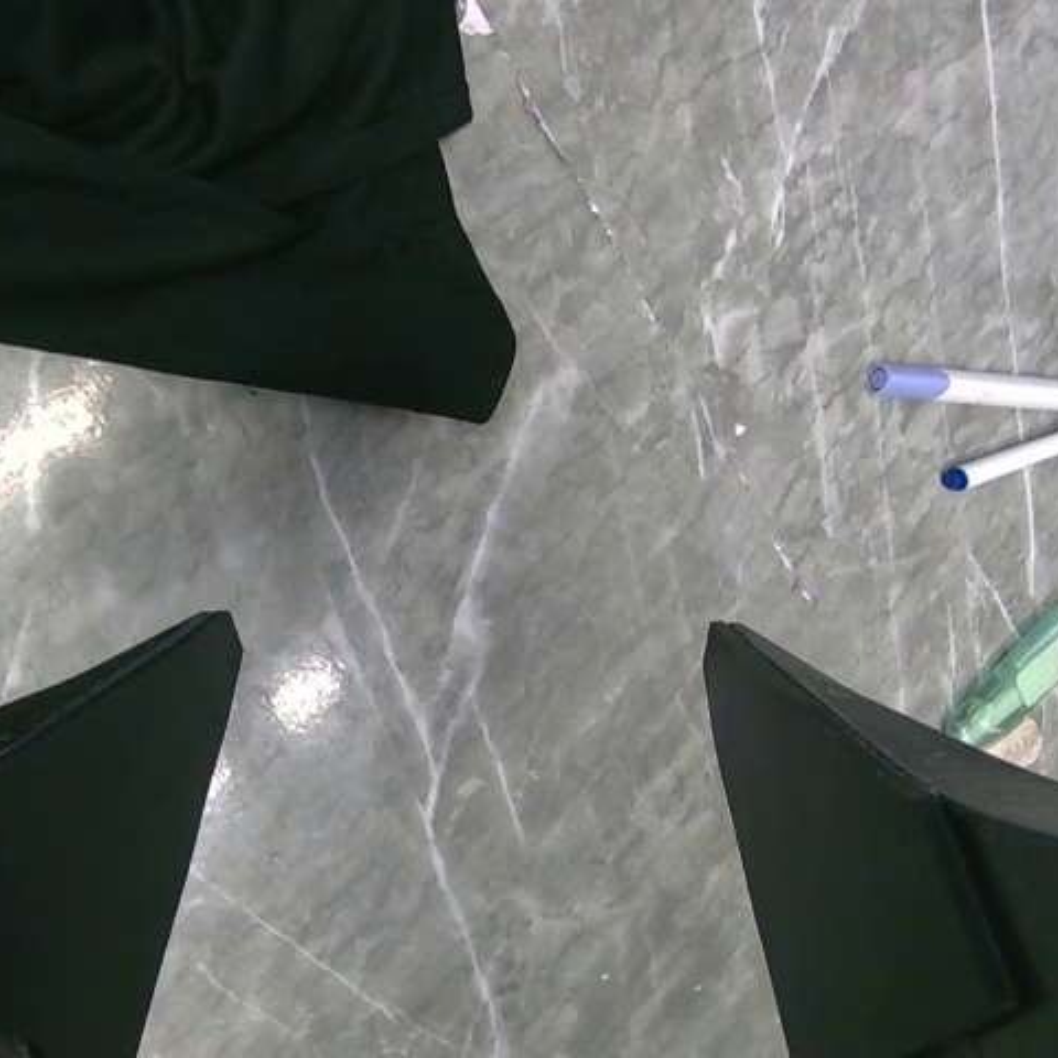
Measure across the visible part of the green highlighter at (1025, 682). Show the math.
Actual span ≈ 2.4 cm
Endpoints: (1000, 657), (1041, 698)
Span in the image = sqrt((1041 - 1000)^2 + (698 - 657)^2) = 58 px
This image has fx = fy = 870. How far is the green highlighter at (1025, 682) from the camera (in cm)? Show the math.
Depth = focal length * actual span / span in the image = 870 * 2.4 / 58 = 36.0 cm
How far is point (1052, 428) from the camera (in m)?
0.371
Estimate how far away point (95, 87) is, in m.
0.198
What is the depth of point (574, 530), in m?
0.293
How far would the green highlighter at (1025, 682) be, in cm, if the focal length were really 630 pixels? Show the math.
Depth = focal length * actual span / span in the image = 630 * 2.4 / 58 = 26.1 cm
